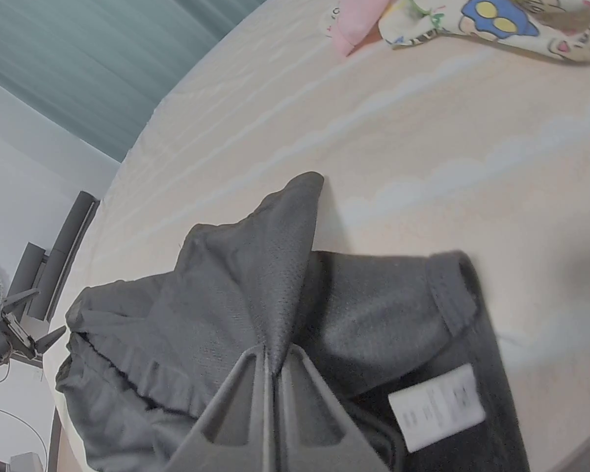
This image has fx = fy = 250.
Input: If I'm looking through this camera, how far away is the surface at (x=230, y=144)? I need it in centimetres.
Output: 27.2 cm
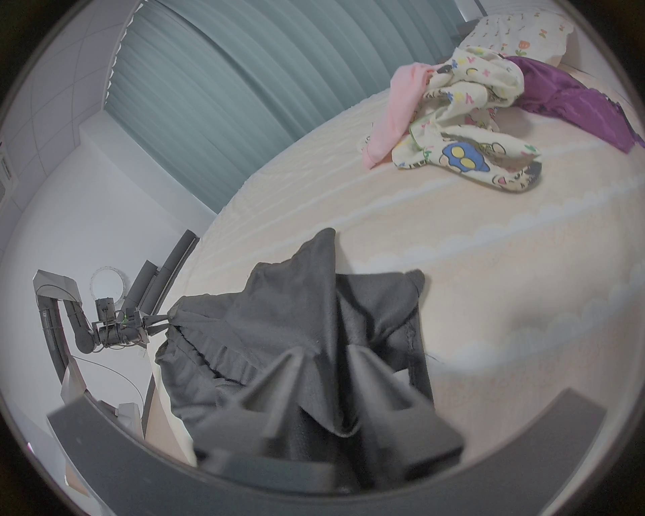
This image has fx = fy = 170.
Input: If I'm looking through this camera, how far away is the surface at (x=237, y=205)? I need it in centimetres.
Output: 80.0 cm
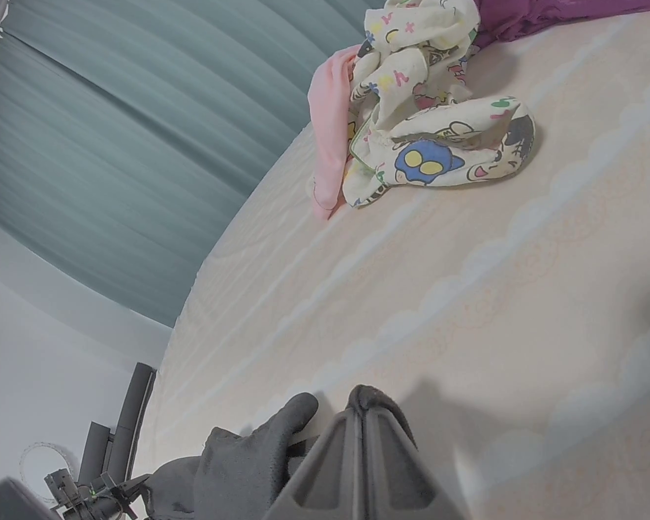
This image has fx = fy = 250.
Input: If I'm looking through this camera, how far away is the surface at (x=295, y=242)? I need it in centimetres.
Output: 32.1 cm
